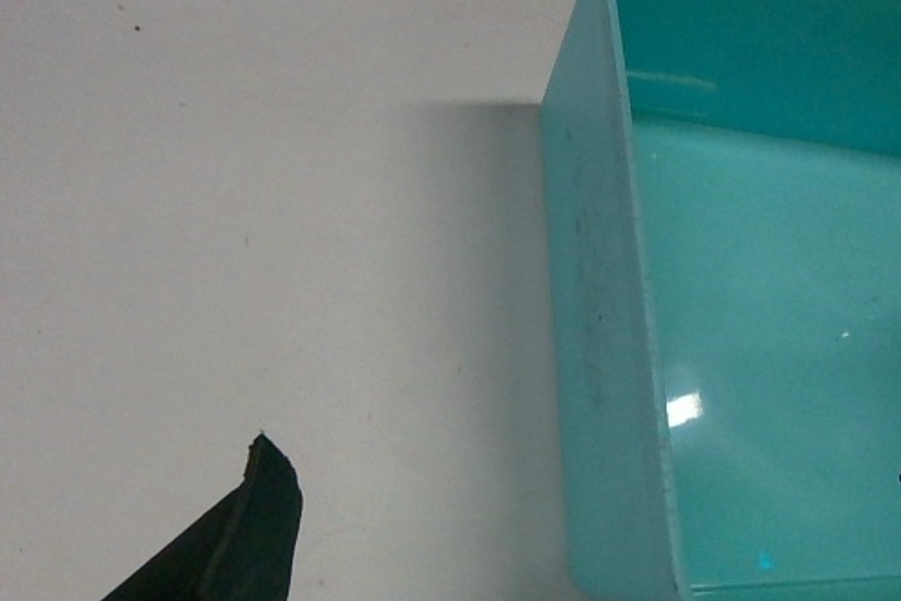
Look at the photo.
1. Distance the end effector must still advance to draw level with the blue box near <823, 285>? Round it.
0.24m
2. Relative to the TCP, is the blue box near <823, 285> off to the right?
yep
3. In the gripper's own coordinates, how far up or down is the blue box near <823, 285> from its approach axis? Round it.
down 0.10m
